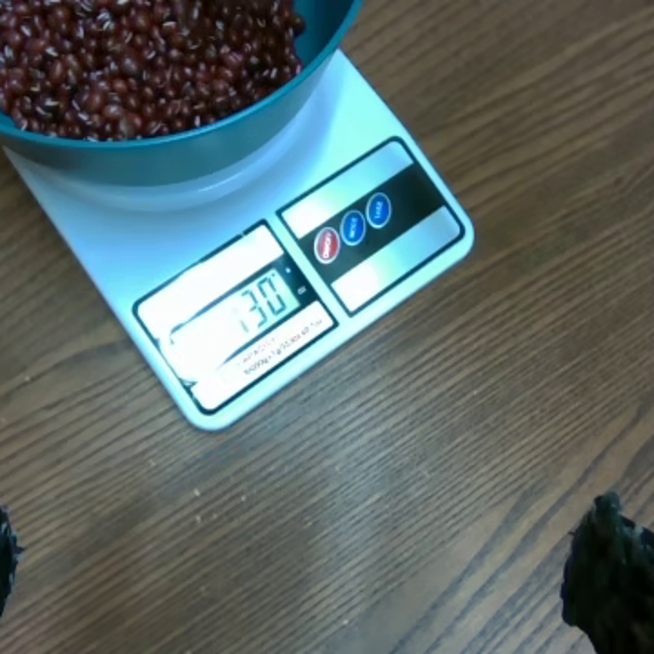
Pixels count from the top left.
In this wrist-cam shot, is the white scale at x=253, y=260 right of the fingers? no
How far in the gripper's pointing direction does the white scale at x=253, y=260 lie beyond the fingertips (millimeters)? approximately 167mm
